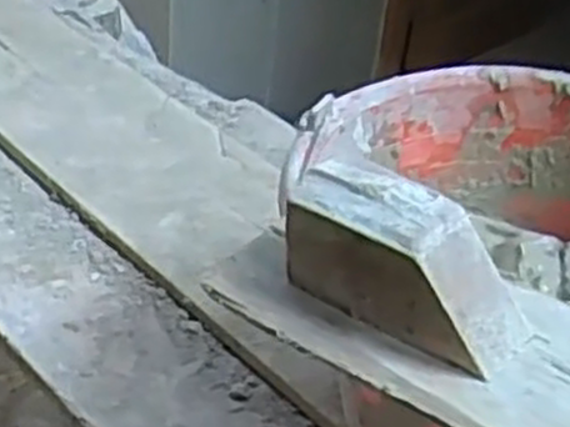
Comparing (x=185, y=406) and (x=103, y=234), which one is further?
(x=103, y=234)

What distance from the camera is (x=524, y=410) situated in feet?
1.113

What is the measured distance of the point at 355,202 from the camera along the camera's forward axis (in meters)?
0.359

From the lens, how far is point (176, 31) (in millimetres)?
2550

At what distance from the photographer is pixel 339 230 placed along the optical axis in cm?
35.7

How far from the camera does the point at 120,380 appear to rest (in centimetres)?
57.8

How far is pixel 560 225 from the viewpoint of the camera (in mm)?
571

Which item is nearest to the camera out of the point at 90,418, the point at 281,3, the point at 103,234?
the point at 90,418

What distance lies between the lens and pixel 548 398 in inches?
13.51

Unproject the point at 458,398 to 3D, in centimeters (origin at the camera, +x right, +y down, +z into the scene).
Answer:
(6.1, 6.6, 34.2)

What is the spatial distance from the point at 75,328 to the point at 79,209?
125 millimetres

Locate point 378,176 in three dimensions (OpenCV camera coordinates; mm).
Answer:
(35, -14, 368)

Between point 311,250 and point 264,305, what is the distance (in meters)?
0.028

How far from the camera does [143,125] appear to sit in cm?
80.5

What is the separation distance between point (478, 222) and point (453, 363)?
0.789 feet

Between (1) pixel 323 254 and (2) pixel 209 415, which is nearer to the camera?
(1) pixel 323 254

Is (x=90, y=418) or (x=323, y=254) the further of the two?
(x=90, y=418)

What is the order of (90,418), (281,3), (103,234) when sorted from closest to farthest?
(90,418) → (103,234) → (281,3)

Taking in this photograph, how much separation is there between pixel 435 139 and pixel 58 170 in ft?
1.020

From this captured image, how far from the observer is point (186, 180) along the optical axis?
0.741 m

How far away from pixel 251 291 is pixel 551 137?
0.255 meters

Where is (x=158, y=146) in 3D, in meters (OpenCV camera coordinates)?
(-0.102, -0.054, 0.778)
